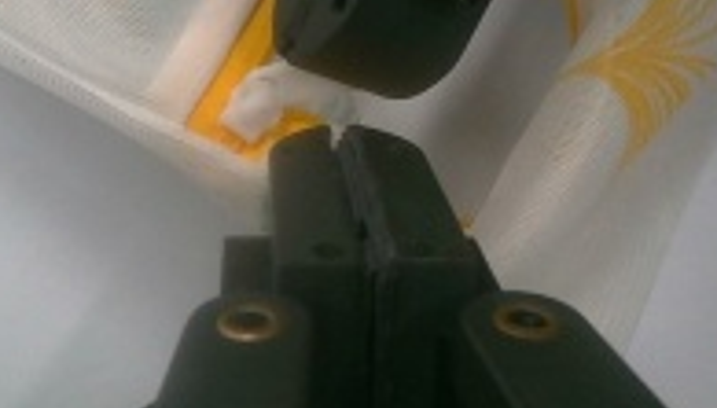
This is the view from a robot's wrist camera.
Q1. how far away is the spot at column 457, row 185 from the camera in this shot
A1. 0.156 meters

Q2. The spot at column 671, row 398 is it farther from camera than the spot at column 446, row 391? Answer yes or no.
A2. yes

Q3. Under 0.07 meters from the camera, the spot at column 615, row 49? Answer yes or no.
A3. no

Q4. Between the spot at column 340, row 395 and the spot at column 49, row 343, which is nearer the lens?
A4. the spot at column 340, row 395

